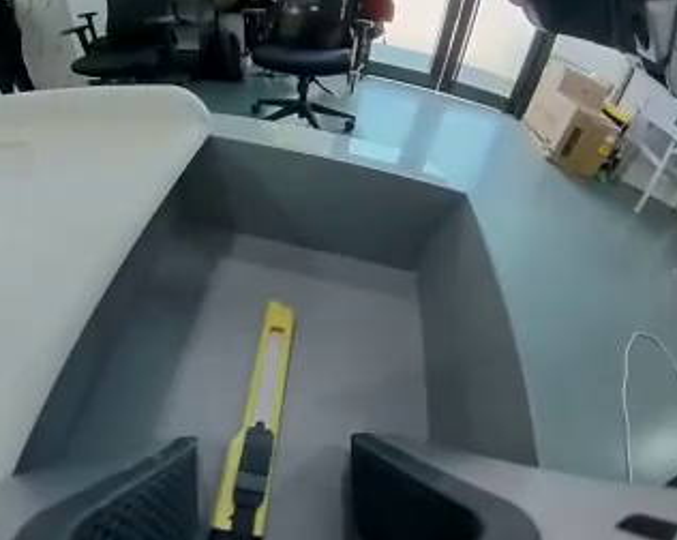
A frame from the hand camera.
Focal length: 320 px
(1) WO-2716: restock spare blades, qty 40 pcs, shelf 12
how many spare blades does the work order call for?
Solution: 40 pcs
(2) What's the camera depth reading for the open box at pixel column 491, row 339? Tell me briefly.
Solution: About 10.6 cm.
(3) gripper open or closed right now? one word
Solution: Open
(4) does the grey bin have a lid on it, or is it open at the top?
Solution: The grey bin is open at the top.
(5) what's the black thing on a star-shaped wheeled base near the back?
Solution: an office chair
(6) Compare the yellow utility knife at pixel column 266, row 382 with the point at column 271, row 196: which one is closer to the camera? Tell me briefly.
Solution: The yellow utility knife at pixel column 266, row 382, I think.
